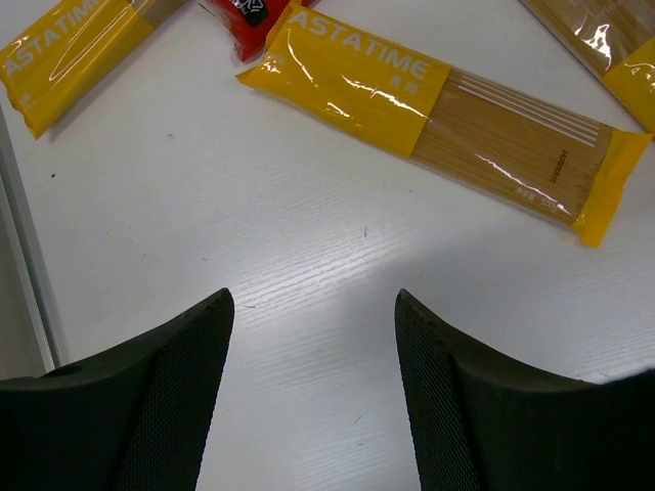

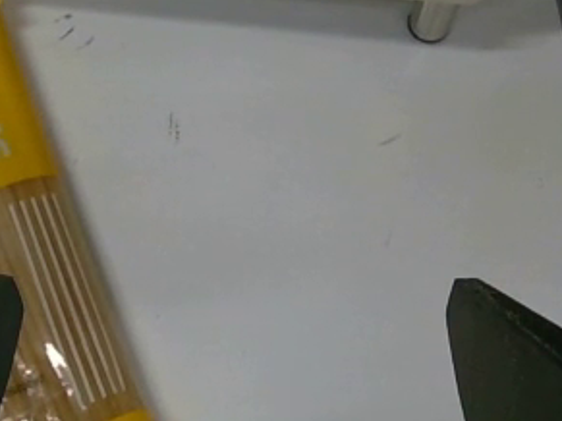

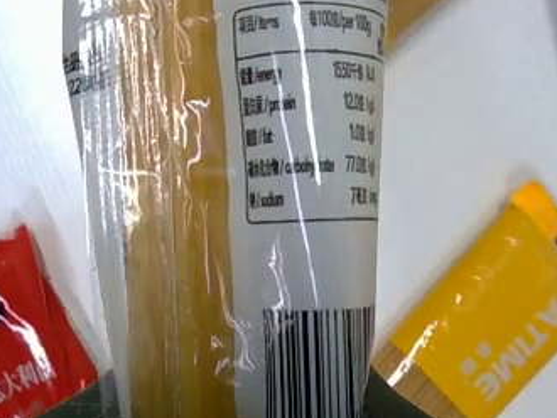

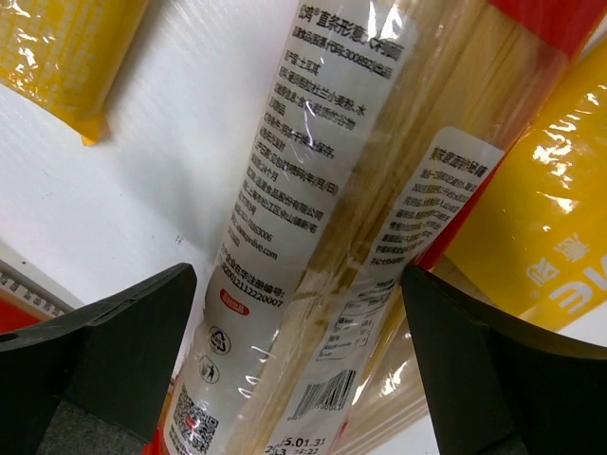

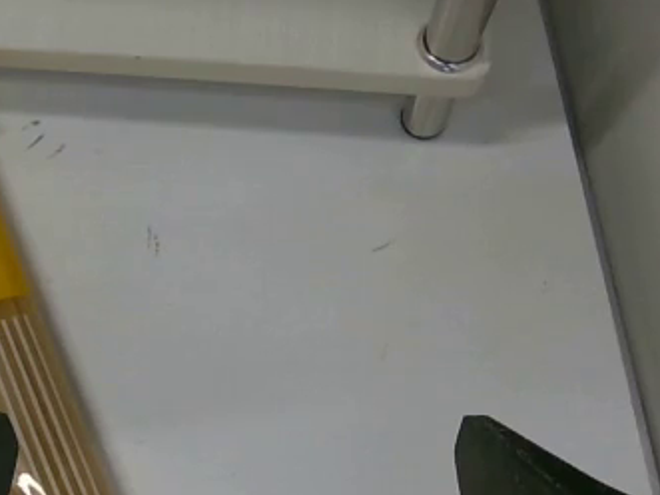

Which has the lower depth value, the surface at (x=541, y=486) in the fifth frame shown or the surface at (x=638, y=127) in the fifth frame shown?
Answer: surface at (x=541, y=486) in the fifth frame shown
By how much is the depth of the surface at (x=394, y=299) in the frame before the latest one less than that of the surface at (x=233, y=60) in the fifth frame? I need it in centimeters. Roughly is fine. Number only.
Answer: 24
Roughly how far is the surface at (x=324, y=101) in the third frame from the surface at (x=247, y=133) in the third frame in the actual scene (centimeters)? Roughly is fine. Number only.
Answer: 1
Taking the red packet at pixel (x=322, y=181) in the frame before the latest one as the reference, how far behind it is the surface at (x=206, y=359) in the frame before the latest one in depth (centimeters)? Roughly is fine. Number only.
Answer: 4
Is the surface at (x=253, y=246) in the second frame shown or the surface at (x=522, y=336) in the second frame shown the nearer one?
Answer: surface at (x=522, y=336) in the second frame shown
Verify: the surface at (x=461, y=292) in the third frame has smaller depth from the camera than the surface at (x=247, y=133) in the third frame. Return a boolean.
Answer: false
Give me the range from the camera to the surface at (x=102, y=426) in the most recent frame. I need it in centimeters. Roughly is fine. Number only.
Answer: 37
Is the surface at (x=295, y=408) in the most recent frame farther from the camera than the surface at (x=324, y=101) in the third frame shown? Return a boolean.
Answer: true
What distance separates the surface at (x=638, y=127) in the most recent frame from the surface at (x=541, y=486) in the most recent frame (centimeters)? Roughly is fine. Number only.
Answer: 39
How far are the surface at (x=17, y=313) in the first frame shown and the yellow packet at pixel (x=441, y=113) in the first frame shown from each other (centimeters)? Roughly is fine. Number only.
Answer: 43
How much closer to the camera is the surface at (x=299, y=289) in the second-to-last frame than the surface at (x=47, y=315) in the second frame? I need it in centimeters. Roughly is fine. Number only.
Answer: 25
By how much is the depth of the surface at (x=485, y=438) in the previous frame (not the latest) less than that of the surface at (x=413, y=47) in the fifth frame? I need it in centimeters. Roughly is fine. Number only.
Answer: 31
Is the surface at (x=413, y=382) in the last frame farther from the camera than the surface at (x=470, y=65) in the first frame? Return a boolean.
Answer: true
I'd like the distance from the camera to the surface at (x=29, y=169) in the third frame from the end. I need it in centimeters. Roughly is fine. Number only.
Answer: 35
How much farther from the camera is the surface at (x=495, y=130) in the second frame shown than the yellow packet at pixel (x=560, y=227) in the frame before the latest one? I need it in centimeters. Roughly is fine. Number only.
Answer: 30
